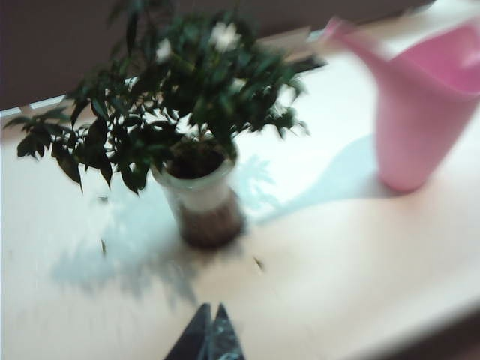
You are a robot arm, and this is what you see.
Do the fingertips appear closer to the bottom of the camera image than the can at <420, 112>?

Yes.

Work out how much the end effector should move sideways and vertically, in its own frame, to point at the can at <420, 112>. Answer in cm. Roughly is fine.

Move 20 cm right and 4 cm down.

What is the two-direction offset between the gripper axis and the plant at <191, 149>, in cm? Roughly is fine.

It's 6 cm left and 10 cm down.

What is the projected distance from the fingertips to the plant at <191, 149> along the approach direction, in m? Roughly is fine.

It's 0.33 m.

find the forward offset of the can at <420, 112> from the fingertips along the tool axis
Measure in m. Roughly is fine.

I'd say 0.32 m.

